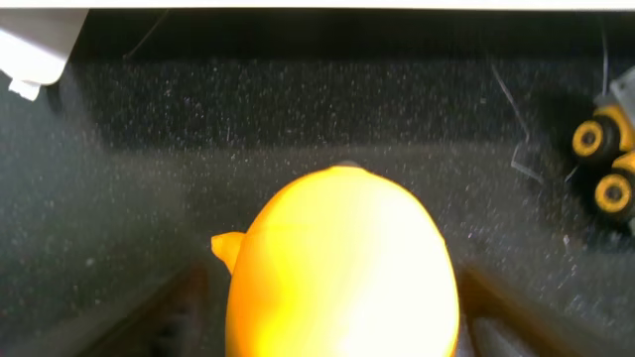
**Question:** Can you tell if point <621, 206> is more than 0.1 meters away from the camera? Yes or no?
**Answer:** Yes

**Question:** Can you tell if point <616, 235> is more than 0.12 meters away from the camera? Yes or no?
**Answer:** Yes

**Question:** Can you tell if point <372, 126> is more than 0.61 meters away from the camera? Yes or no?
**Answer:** No

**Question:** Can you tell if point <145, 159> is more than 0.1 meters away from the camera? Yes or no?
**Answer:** Yes

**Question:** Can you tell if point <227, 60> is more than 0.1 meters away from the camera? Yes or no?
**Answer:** Yes

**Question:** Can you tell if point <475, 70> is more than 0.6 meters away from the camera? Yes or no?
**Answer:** No

